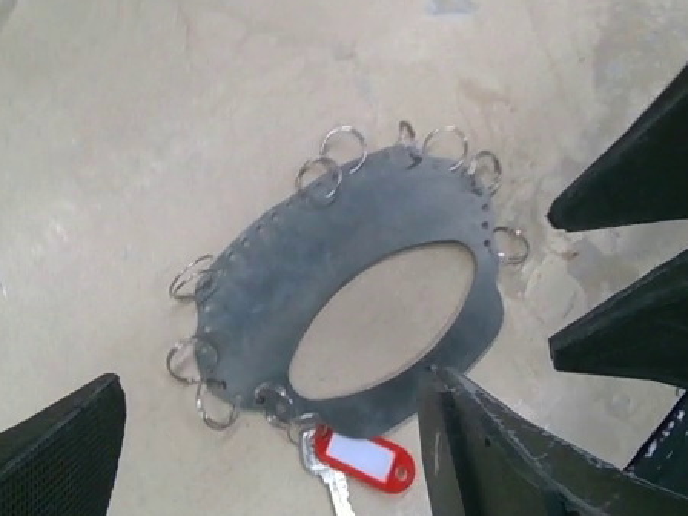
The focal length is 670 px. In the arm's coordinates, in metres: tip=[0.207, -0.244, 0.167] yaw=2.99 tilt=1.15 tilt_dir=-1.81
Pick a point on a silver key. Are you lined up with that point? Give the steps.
Silver key: at (335, 479)
Spot straight below the gripper: (227, 426)
Offset right in the picture ≈ 0.049 m
Offset up in the picture ≈ -0.023 m
Picture right, in the arm's axes = (cos(yaw), sin(yaw)) = (cos(2.99), sin(2.99)) = (-0.989, 0.151)
Picture up, in the arm's axes = (-sin(yaw), cos(yaw)) = (-0.151, -0.989)
Move = offset right × picture right + offset up × picture up = 0.049 × (-0.989, 0.151) + (-0.023) × (-0.151, -0.989) = (-0.045, 0.030) m
Goal = tip + move = (0.207, -0.244) + (-0.045, 0.030) = (0.162, -0.214) m
Distance to move = √((-0.045)² + 0.030²) = 0.054 m
Lined up (within 0.02 m)? 0.054 ≥ 0.02, so no
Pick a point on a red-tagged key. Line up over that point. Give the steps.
Red-tagged key: at (370, 459)
Spot straight below the gripper: (227, 426)
Offset right in the picture ≈ 0.065 m
Offset up in the picture ≈ -0.014 m
Picture right, in the arm's axes = (cos(yaw), sin(yaw)) = (cos(2.99), sin(2.99)) = (-0.989, 0.151)
Picture up, in the arm's axes = (-sin(yaw), cos(yaw)) = (-0.151, -0.989)
Move = offset right × picture right + offset up × picture up = 0.065 × (-0.989, 0.151) + (-0.014) × (-0.151, -0.989) = (-0.062, 0.024) m
Goal = tip + move = (0.207, -0.244) + (-0.062, 0.024) = (0.145, -0.220) m
Distance to move = √((-0.062)² + 0.024²) = 0.066 m
Lined up already (within 0.02 m)? 0.066 ≥ 0.02, so no
